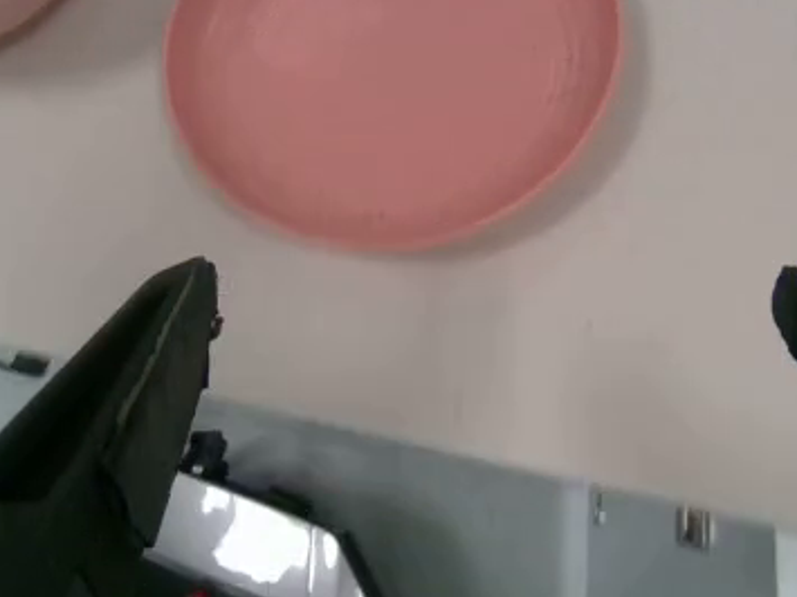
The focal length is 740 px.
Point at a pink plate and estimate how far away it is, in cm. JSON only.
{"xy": [391, 43], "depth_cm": 31.0}
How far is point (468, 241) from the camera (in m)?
0.284
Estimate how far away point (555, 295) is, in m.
0.275
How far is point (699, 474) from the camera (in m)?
0.252
